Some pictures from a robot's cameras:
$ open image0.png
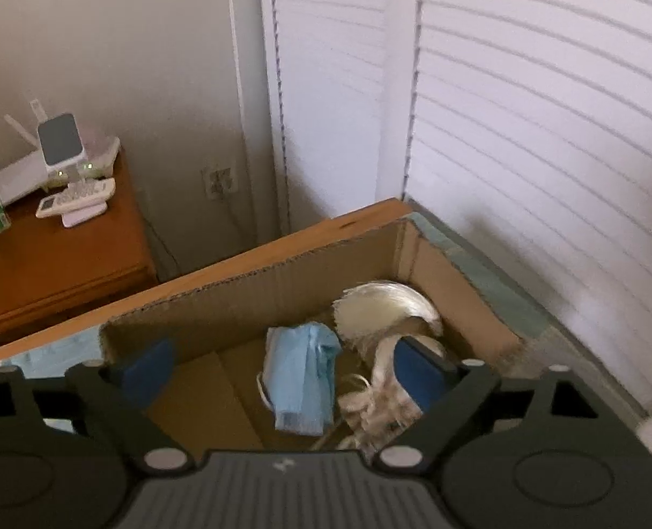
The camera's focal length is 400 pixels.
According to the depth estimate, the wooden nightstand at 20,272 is 42.1 cm from the camera.
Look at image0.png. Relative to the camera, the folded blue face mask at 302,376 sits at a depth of 23.4 cm.
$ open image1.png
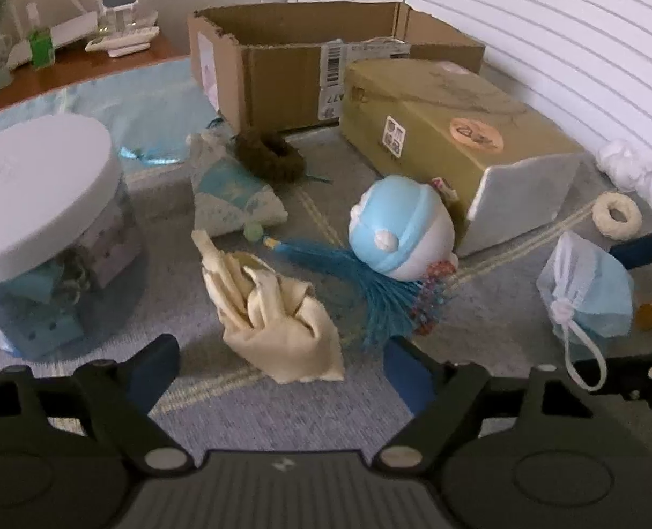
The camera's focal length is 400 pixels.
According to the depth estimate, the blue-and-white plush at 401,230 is 16.3 cm from the camera.
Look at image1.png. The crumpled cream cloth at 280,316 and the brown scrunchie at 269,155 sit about 10.2 cm from each other.
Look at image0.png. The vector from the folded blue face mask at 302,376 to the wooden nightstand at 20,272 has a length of 43.8 cm.
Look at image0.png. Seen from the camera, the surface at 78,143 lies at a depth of 47.9 cm.
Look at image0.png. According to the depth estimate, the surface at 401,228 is 29.2 cm from the camera.
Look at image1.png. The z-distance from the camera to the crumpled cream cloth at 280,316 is 14.4 cm.
